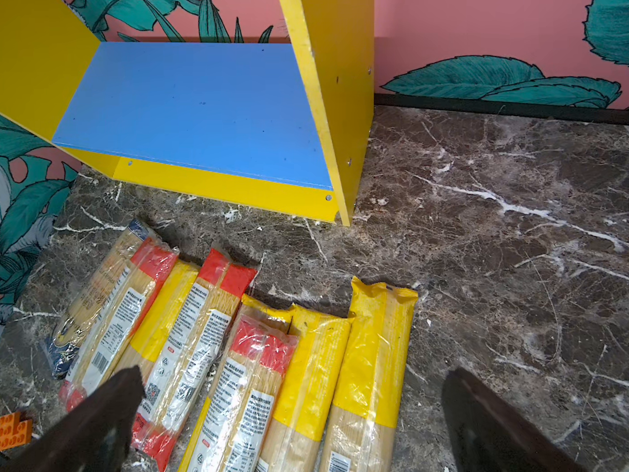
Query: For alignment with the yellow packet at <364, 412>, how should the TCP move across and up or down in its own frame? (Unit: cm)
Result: Go 9 cm to the right and 29 cm down.
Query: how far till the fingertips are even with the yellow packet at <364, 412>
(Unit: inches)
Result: About 7 in, forward only.
